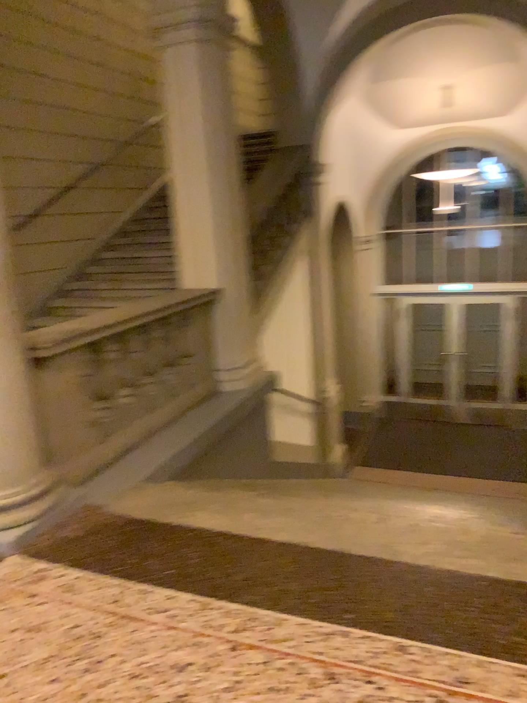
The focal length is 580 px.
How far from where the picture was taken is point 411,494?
310 cm

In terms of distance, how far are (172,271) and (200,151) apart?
0.99 metres

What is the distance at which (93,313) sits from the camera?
3711 millimetres

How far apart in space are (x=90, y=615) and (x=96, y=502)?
0.95m

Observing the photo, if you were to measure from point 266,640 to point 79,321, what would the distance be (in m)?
2.19

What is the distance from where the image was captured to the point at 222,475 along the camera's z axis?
165 inches

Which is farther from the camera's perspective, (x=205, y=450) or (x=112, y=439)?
(x=205, y=450)

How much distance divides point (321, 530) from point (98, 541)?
1.04 metres

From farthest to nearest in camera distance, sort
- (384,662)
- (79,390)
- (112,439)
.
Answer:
(112,439) > (79,390) > (384,662)

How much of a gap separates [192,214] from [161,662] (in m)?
3.50

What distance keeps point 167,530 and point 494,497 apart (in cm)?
166

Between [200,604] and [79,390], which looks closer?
[200,604]

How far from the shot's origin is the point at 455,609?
83.9 inches

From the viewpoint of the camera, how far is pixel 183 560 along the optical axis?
253 cm

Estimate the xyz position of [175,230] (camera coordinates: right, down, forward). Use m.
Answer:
(-0.71, -0.93, 4.78)

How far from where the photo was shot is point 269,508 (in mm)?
2943

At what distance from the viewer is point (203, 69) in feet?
15.0

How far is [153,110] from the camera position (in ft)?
15.2

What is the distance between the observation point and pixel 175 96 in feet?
14.9

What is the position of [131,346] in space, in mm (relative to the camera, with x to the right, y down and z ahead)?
(-922, 16, 4109)

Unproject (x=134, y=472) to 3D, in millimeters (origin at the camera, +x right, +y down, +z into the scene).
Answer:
(-773, 777, 3521)

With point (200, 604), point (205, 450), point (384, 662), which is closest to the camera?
point (384, 662)
